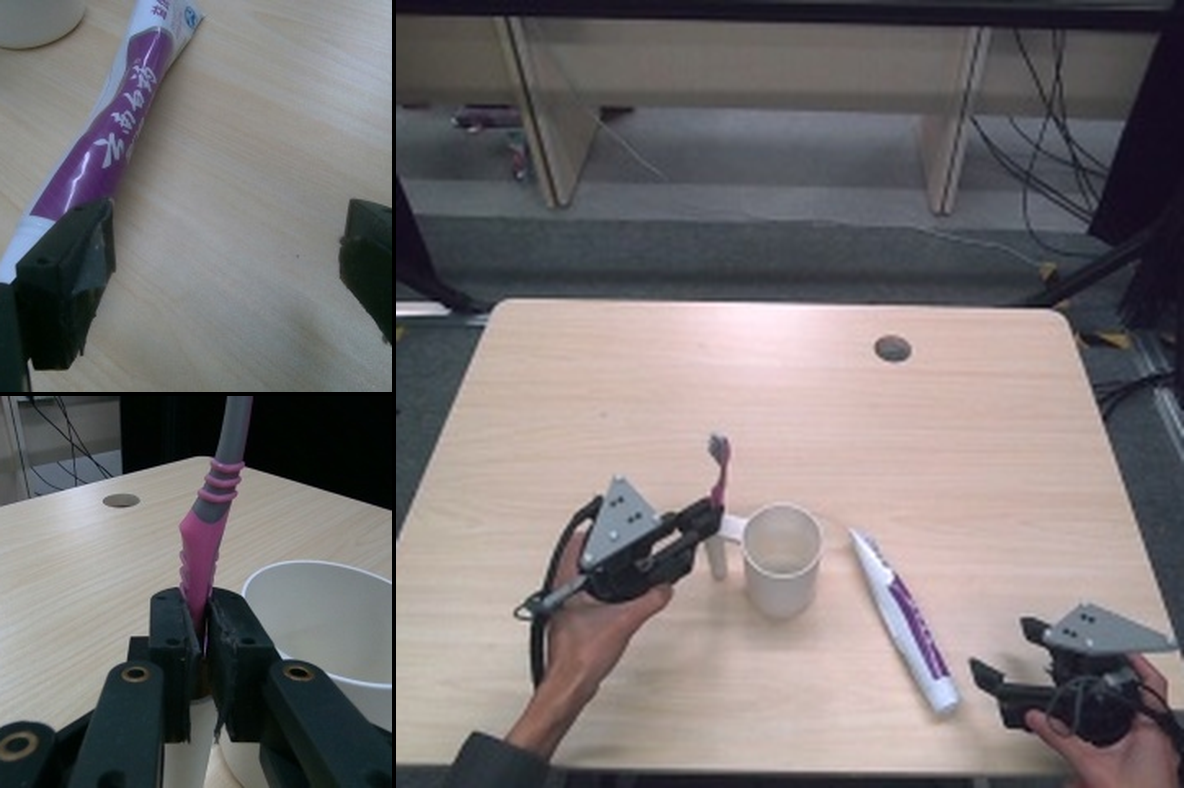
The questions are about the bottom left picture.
Question: The white cup at 350,633 vs the spot at pixel 0,496: is the first one farther from the camera? Answer yes or no.
Answer: no

Question: Quick one: the spot at pixel 85,450 or the spot at pixel 267,749, which is farther out from the camera?
Answer: spot at pixel 85,450

Question: the depth at the spot at pixel 147,677 (inches)? Digits only.
Answer: 3

Question: Which of the spot at pixel 389,671 or the spot at pixel 314,509 is the shorter distance from the camera?
Answer: spot at pixel 389,671

Question: The spot at pixel 51,461: less than 100 in from camera? Answer yes or no.
Answer: yes

Question: Please compute the straight-line distance between the spot at pixel 0,496 and the white cup at 350,633. [inches] Digits only.
Answer: 75

